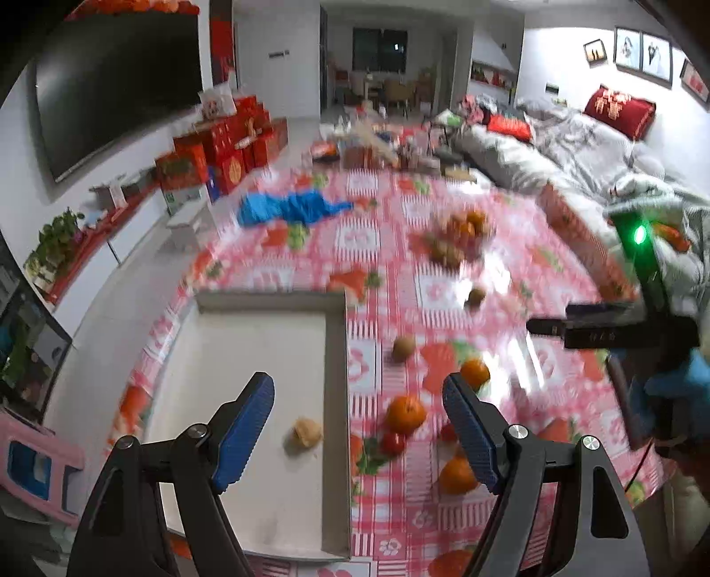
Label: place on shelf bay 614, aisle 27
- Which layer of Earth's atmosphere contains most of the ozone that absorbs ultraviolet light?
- The stratosphere
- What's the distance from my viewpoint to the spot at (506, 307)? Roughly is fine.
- The photo places the spot at (506, 307) at a depth of 37 centimeters.
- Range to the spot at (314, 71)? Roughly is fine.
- Measured from the camera, the spot at (314, 71) is 314 centimeters away.
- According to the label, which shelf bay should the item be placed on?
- Shelf bay 614
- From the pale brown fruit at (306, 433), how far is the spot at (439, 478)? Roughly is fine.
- The distance of the pale brown fruit at (306, 433) from the spot at (439, 478) is about 14 centimeters.
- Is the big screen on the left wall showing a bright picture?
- No, the screen is dark.
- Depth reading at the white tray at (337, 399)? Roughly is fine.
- Looking through the camera, the white tray at (337, 399) is about 27 centimeters away.
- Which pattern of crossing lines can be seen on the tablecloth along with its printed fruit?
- Checks (gingham-like)
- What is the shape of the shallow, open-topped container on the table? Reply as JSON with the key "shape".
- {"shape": "rectangular"}
